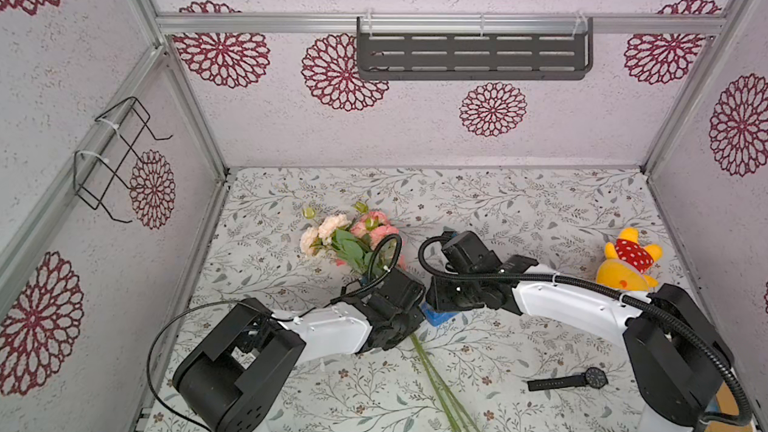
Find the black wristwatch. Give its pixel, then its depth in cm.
(596, 377), 87.3 cm
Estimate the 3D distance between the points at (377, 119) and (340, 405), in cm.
68.0
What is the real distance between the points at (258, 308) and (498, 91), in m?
0.812
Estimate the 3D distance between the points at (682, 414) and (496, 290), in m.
0.264
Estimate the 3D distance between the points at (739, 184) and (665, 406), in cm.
67.0
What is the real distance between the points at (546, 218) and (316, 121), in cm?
63.1
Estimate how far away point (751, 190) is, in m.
0.917
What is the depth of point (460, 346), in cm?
92.0
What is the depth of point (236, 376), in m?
0.468
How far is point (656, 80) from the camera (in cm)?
108.3
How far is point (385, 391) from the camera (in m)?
0.863
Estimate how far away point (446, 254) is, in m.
0.735
